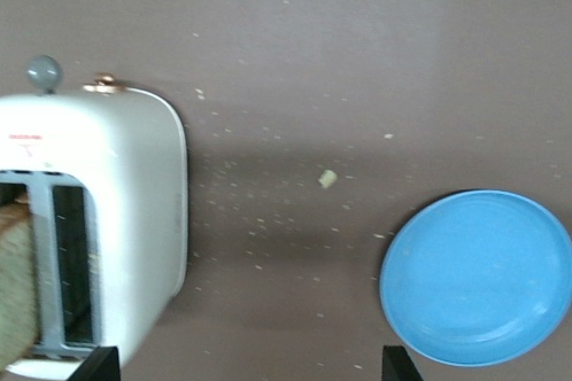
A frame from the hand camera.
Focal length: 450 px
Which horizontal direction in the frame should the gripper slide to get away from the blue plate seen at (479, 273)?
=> left
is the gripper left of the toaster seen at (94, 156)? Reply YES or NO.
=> NO
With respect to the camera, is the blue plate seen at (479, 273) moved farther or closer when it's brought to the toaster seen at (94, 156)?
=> closer
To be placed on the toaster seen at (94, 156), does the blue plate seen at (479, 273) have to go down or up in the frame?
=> up
